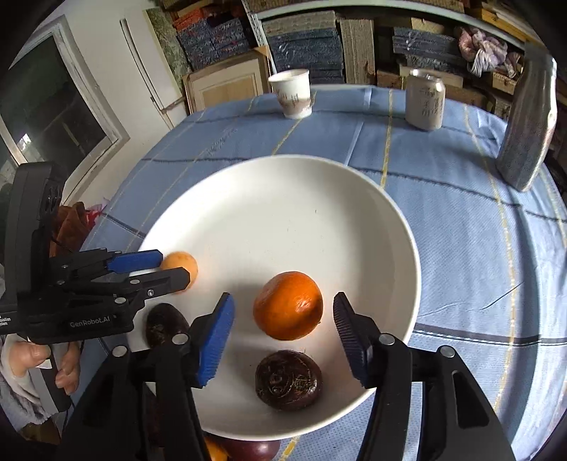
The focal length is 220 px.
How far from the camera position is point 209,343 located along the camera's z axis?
0.079m

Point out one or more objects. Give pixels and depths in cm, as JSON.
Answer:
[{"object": "tangerine", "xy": [288, 304], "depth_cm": 11.8}, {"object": "plate", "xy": [276, 220], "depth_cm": 21.2}]

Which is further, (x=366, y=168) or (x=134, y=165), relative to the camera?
(x=134, y=165)

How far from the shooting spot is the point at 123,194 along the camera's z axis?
362 millimetres

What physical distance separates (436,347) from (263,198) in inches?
8.49

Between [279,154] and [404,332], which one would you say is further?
[279,154]

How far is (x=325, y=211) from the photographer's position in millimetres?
203

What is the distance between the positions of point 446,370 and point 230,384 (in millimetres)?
141

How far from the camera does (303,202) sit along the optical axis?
0.215m

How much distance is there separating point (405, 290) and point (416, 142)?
23.9 centimetres

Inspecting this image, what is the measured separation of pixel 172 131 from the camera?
486mm

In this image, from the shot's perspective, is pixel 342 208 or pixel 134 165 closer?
pixel 342 208

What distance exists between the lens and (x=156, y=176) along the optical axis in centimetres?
36.3

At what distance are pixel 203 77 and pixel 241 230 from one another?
137.8cm

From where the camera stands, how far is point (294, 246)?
0.630 feet

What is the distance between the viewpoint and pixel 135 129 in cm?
97.5

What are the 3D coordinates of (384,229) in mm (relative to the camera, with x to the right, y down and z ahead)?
(78, -10, 159)

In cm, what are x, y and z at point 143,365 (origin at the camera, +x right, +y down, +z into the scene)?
(-5.5, 4.8, 6.2)
